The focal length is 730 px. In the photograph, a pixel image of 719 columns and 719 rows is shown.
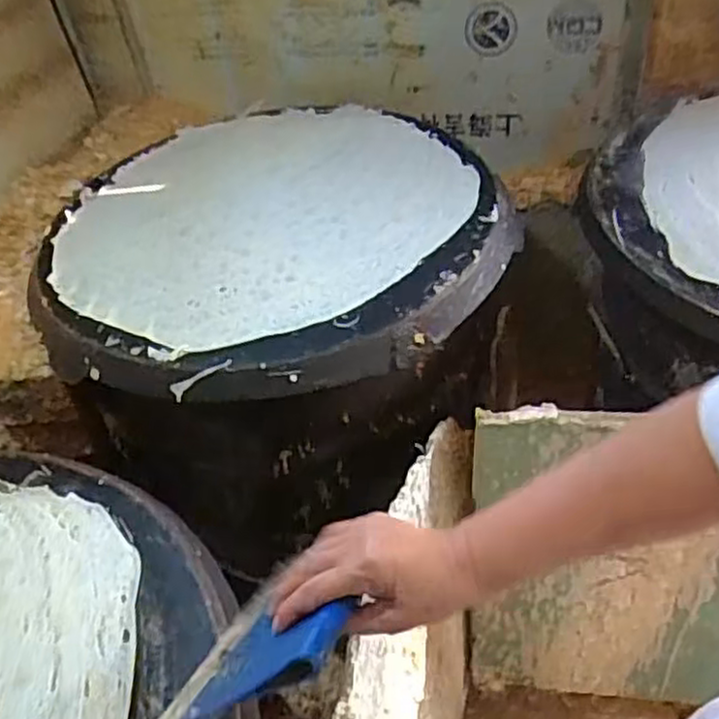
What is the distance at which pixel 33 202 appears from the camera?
120.9cm

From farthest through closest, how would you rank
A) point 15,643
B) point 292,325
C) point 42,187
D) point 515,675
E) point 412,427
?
point 42,187 > point 515,675 > point 412,427 > point 292,325 > point 15,643

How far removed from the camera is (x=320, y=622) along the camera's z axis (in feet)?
1.432

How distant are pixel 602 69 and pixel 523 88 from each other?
15.0 centimetres

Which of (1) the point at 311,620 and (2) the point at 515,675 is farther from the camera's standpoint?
(2) the point at 515,675

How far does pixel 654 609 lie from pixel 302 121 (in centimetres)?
86.3

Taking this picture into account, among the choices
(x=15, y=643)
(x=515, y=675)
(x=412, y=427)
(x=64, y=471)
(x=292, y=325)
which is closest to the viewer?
(x=15, y=643)

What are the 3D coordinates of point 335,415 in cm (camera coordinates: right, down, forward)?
(-2.9, 6.9, 90.4)

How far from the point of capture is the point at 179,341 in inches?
31.44

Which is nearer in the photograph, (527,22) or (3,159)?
(3,159)

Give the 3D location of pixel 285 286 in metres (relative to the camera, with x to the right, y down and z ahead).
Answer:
(-0.085, -0.084, 0.842)

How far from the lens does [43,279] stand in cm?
90.2

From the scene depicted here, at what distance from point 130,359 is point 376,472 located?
36.6cm

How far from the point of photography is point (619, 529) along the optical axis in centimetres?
43.7

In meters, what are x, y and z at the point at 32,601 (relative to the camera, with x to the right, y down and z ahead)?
(-0.262, 0.194, 0.586)

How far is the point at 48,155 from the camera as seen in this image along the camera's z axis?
127.5 centimetres

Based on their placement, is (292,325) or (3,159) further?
(3,159)

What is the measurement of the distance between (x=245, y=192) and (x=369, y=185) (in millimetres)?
167

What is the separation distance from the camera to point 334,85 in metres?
1.363

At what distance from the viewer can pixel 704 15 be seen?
120.4cm

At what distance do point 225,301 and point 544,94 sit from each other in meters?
0.796

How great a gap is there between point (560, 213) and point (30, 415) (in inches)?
37.67

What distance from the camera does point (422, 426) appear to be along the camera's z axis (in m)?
0.977
